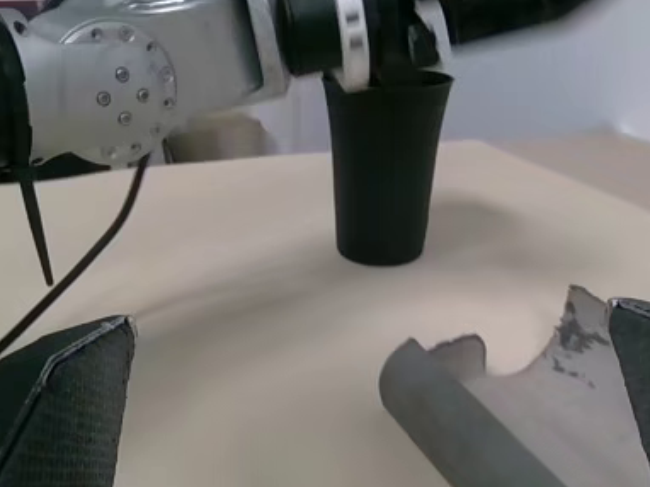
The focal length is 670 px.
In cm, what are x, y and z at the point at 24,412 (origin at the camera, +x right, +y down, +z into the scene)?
(-3.0, 1.7, 6.5)

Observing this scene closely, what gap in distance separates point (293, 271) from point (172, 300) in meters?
0.083

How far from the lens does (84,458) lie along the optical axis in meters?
0.076

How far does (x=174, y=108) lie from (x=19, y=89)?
0.201 ft

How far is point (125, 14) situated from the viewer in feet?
0.857

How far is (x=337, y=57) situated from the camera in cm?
30.1

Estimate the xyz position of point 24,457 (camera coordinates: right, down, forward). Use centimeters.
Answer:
(-2.9, 2.1, 6.2)

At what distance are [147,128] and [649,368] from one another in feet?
0.746

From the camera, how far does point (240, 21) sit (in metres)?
0.286

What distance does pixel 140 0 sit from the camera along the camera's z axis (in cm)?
27.0

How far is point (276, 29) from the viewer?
29.2 cm

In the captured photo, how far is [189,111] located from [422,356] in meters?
0.142

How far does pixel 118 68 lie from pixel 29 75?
3.3 centimetres

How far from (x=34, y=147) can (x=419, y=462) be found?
0.637 feet

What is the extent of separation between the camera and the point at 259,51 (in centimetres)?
29.0

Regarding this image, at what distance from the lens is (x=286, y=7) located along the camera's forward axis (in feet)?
0.952

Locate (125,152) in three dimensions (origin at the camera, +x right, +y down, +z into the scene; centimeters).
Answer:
(-8.2, -3.7, 27.6)

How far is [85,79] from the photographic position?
0.254m
